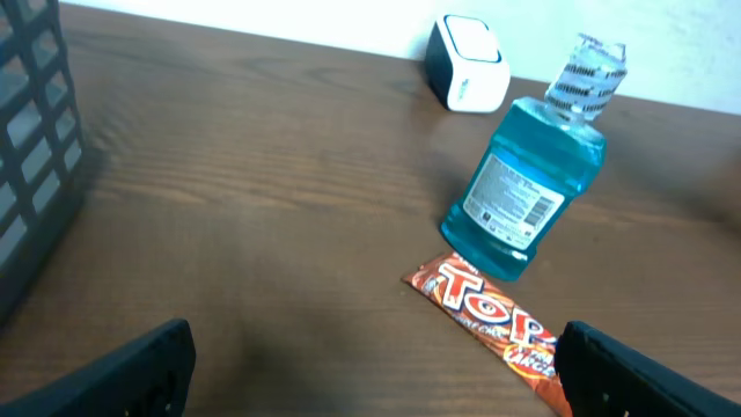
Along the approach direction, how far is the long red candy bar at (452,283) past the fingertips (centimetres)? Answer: about 15.8 centimetres
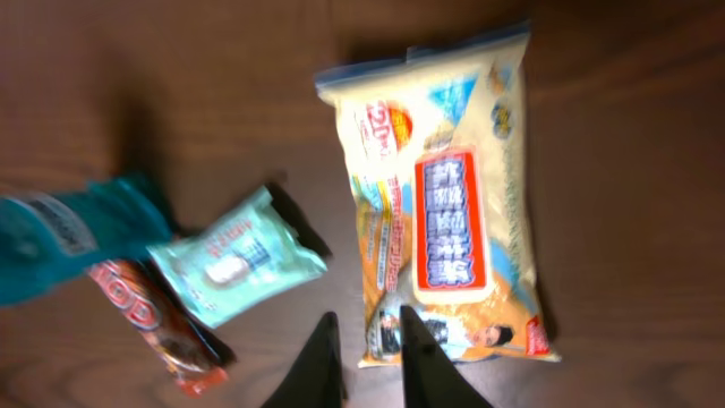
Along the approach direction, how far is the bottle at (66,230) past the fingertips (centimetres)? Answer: about 14.2 centimetres
